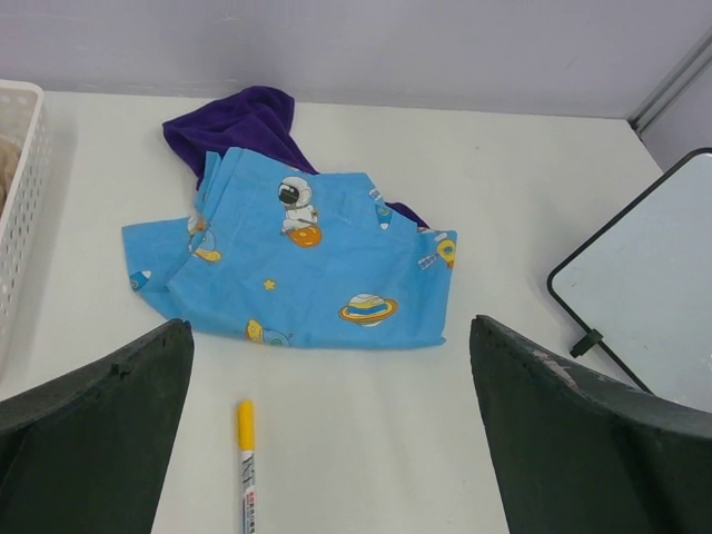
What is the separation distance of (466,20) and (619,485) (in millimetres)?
672

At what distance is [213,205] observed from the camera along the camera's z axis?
0.498 m

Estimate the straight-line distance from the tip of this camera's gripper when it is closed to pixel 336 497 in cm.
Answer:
30.3

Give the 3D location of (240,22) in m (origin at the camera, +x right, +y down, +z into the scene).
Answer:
(-0.137, -0.289, 0.561)

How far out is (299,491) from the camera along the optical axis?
393mm

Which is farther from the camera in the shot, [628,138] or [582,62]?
[628,138]

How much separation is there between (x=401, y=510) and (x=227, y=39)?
0.545 meters

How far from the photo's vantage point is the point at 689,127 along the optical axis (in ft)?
2.664

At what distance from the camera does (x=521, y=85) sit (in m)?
0.750

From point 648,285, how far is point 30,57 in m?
0.722

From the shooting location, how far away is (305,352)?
18.15 inches

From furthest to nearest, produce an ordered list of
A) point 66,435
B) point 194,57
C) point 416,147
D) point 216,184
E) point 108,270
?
1. point 416,147
2. point 194,57
3. point 216,184
4. point 108,270
5. point 66,435

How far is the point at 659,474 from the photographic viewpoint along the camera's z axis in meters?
0.064

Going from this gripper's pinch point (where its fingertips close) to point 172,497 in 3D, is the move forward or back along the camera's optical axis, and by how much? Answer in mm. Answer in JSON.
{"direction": "forward", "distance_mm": 218}

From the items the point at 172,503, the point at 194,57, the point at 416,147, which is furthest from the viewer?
the point at 416,147

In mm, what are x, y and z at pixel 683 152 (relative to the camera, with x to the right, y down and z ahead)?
(548, -191, 823)

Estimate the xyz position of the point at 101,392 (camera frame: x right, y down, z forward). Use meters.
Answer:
(-0.048, 0.024, 0.089)

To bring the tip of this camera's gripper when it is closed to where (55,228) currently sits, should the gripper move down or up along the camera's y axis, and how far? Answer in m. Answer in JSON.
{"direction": "up", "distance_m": 0.057}

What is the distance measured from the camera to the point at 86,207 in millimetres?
485

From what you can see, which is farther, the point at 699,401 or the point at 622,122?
the point at 622,122

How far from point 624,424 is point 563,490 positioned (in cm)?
2.5

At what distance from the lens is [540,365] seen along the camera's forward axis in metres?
0.103

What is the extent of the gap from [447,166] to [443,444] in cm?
37.4

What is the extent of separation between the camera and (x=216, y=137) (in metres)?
0.525

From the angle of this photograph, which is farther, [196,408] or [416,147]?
[416,147]

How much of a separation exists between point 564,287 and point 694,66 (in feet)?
1.709

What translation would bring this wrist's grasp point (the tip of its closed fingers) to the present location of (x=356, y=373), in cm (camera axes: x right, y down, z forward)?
(0.8, 8.3, 31.4)
